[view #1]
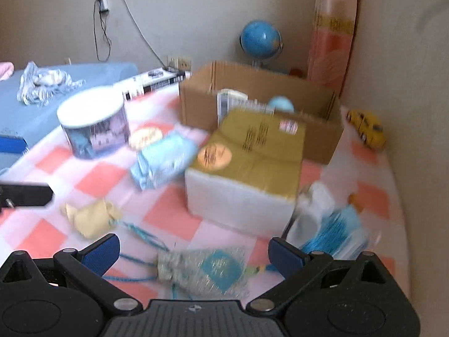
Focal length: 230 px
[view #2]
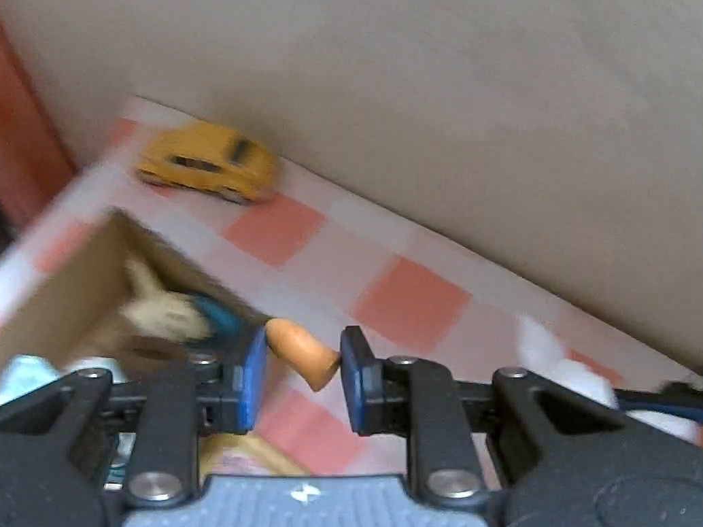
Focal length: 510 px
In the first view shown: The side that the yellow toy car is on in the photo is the right.
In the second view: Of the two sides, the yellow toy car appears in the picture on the left.
